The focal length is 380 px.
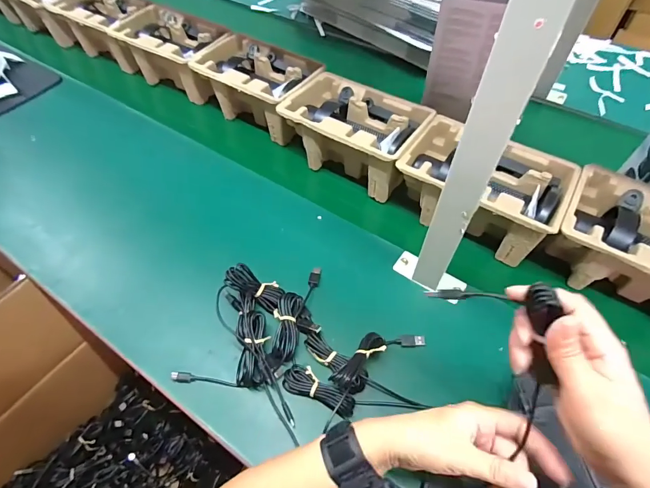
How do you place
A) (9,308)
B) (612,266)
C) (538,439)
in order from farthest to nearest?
(9,308) > (612,266) > (538,439)

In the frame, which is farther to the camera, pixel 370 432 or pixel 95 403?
pixel 95 403

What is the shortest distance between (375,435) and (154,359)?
0.290 meters

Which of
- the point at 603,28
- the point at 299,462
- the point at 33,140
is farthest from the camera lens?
the point at 603,28

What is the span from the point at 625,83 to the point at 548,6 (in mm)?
799

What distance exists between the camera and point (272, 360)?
46.4 centimetres

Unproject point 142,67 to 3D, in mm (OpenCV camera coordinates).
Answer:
(-394, -380, 810)

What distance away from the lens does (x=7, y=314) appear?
622mm

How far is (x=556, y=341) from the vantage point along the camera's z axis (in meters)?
0.257

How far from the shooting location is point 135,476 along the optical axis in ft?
2.572

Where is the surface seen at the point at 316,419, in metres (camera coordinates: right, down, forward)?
(-0.010, 0.201, 0.432)

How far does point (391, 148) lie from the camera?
22.45 inches

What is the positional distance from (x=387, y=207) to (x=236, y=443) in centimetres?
41.2

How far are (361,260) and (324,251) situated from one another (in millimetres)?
59

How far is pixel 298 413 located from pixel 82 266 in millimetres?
380

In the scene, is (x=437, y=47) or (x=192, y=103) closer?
(x=437, y=47)

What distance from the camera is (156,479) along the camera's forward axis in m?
0.789

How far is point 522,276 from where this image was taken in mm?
583

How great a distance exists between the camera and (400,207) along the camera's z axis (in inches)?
24.80

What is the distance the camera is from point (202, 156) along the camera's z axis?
0.709 metres

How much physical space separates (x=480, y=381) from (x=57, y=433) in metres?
0.820

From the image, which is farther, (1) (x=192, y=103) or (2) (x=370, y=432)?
(1) (x=192, y=103)

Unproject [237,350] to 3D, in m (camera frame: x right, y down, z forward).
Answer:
(-0.110, 0.135, 0.475)
